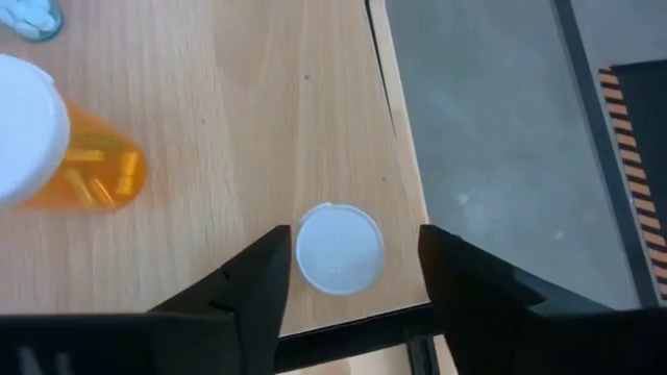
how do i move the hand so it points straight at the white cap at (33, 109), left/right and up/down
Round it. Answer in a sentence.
You'd go 0.09 metres to the left and 0.04 metres up.
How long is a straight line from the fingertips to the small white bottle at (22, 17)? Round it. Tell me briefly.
About 0.18 metres from the small white bottle at (22, 17).
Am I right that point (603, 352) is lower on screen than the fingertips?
Yes.
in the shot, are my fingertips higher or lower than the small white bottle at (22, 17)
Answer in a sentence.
The fingertips are lower in the shot.
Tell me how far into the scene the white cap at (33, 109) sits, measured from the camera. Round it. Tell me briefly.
Approximately 0.09 metres.
